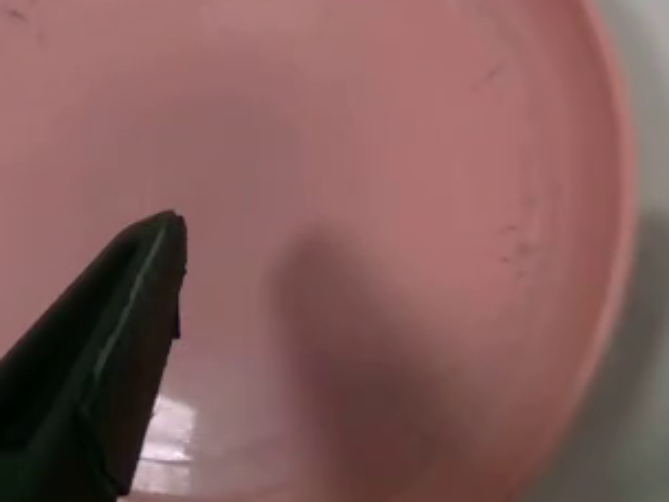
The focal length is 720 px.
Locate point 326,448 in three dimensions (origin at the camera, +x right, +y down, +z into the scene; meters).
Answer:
(-0.002, 0.045, 0.166)

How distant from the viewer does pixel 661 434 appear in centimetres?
15.5

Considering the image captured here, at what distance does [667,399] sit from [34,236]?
0.164 meters

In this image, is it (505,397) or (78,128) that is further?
(78,128)

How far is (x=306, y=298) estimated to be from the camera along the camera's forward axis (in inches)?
7.01

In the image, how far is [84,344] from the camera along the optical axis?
9.6cm

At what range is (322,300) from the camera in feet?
0.582

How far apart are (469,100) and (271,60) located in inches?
2.16

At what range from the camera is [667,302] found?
0.529 feet

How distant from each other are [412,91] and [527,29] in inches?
1.31

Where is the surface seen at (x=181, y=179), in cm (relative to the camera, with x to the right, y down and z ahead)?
(-4.0, -1.9, 19.3)

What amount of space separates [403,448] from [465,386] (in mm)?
19

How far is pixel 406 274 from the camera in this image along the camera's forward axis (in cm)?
17.5

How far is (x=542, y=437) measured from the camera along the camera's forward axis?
0.139m

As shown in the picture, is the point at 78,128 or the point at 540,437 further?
the point at 78,128

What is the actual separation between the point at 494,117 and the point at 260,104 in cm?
6.2

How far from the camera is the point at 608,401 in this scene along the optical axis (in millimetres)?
159

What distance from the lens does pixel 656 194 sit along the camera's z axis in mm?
169

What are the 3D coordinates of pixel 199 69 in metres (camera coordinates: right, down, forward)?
(-0.036, -0.049, 0.198)

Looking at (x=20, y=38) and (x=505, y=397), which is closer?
(x=505, y=397)

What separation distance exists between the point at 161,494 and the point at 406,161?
3.94 inches
